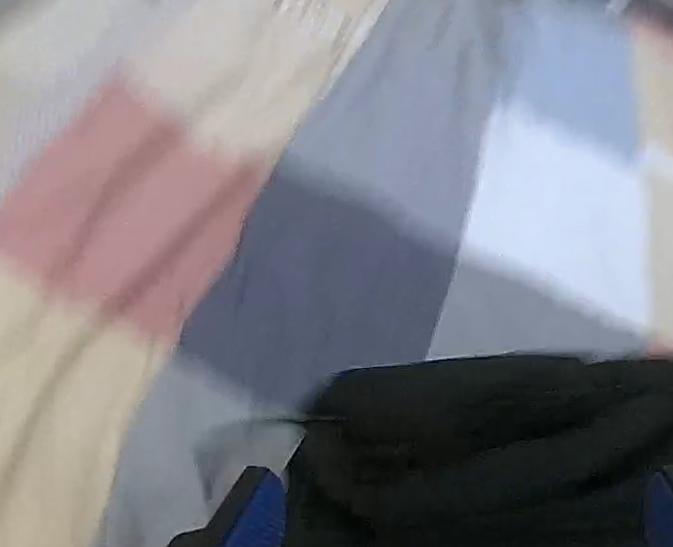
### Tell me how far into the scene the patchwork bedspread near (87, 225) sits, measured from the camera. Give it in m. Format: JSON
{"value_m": 0.387}

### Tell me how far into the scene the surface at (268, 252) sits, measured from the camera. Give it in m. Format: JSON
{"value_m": 0.417}

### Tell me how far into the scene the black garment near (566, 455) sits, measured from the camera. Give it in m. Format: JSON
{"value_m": 0.270}

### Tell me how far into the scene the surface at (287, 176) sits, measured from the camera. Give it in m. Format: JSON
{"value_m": 0.458}

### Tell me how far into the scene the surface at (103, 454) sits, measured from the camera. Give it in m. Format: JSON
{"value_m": 0.314}

